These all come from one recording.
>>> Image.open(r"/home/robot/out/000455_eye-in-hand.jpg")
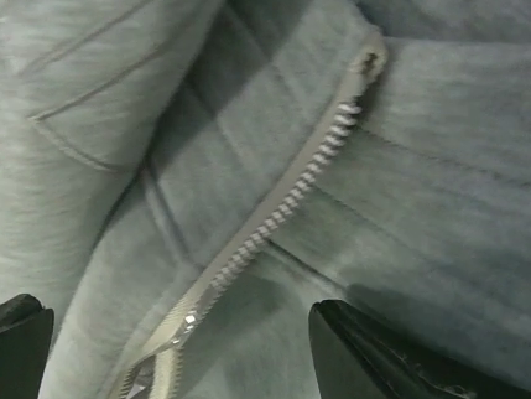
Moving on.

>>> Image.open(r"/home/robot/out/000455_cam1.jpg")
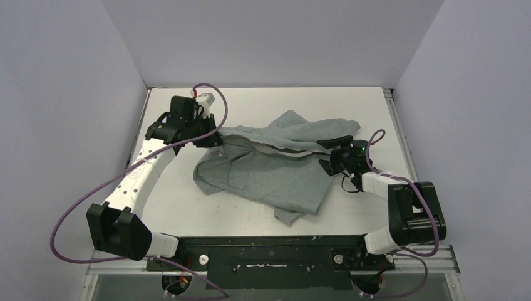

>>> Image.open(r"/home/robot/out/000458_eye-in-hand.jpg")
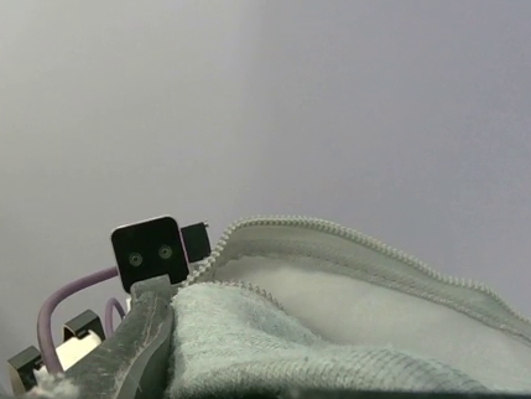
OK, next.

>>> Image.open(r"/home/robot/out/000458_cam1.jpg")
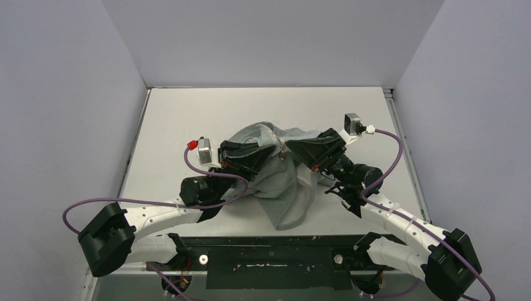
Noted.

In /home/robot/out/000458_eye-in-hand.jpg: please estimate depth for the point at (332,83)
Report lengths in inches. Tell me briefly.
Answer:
30.2 in.
